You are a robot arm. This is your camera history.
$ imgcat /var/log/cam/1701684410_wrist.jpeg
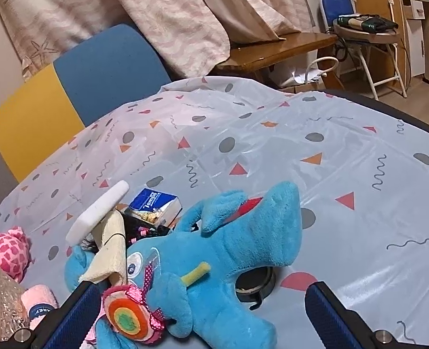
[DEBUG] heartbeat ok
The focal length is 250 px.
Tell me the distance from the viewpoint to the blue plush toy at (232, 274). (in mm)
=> 181 mm
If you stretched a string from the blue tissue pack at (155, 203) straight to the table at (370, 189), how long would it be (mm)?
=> 277 mm
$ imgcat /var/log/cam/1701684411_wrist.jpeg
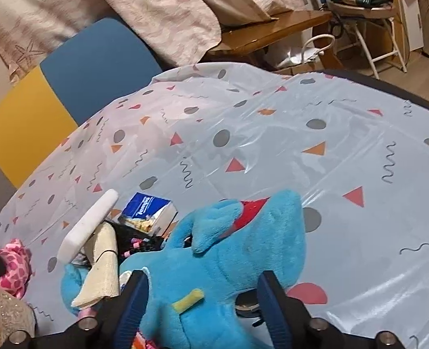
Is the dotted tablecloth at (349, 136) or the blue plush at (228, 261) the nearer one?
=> the blue plush
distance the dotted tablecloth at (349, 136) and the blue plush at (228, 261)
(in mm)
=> 245 mm
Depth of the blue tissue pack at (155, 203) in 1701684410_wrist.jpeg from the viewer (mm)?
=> 327 mm
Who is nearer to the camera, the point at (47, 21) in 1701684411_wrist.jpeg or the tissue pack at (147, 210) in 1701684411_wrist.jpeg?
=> the tissue pack at (147, 210) in 1701684411_wrist.jpeg
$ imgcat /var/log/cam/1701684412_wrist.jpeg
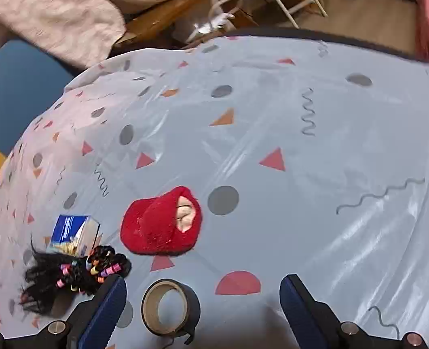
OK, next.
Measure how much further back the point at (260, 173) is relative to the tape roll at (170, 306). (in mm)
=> 38 mm
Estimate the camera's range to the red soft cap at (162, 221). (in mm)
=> 201 mm
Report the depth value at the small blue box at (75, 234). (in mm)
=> 255 mm
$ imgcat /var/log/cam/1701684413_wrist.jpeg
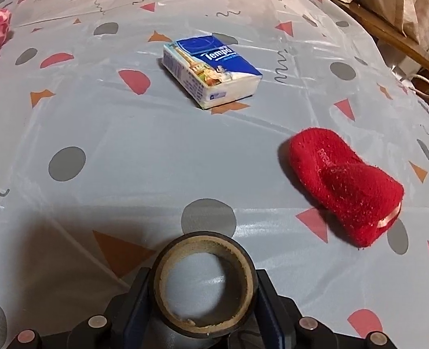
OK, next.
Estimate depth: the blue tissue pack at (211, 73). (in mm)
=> 170 mm
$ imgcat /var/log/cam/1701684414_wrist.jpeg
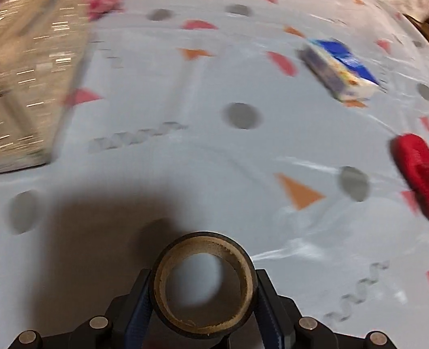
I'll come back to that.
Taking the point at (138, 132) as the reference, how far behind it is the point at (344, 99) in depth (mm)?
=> 39 mm
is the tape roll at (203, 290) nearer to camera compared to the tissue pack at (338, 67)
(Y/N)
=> Y
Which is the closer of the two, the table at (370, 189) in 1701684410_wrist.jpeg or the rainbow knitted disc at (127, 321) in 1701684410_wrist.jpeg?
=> the rainbow knitted disc
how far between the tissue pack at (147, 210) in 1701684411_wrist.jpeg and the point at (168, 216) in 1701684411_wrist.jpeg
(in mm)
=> 28 mm
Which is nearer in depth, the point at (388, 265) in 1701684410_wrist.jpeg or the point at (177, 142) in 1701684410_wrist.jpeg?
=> the point at (388, 265) in 1701684410_wrist.jpeg
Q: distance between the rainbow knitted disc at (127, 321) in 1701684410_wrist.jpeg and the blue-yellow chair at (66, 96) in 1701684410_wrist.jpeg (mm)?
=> 890 mm
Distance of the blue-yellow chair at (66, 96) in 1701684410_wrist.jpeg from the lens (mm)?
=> 788 mm
